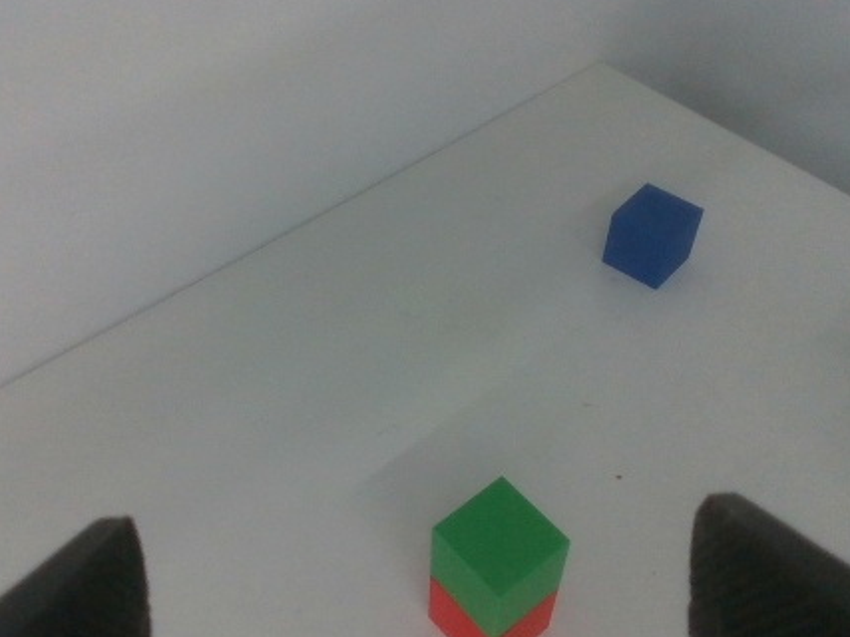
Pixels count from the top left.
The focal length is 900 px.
Robot, is the green cube at pixel (500, 546) under 0.2 meters from your finger tips? Answer in JSON. Answer: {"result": false}
